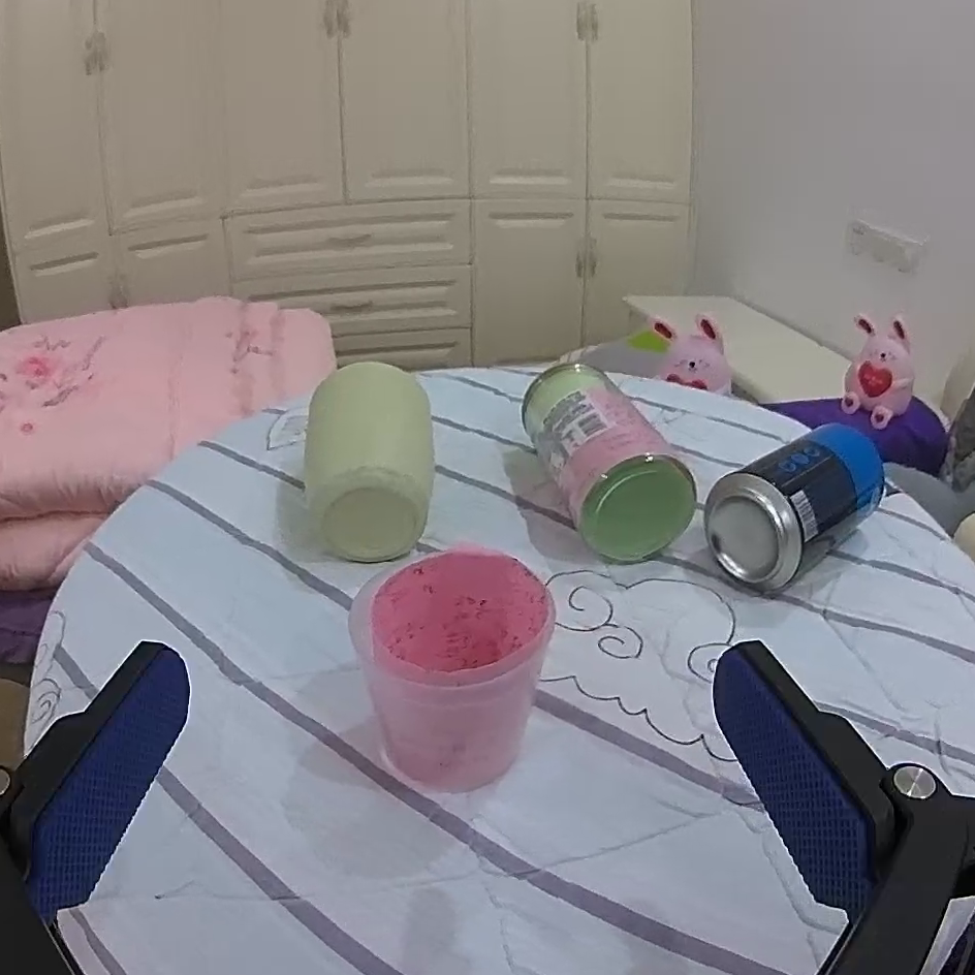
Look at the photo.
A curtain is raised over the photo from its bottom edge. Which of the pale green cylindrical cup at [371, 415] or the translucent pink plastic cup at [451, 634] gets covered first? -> The translucent pink plastic cup
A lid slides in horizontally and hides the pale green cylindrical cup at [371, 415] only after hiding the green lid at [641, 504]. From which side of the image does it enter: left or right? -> Right
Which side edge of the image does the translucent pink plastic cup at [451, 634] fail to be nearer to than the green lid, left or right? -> Right
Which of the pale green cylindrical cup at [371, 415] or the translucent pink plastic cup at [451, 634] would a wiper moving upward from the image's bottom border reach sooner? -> The translucent pink plastic cup
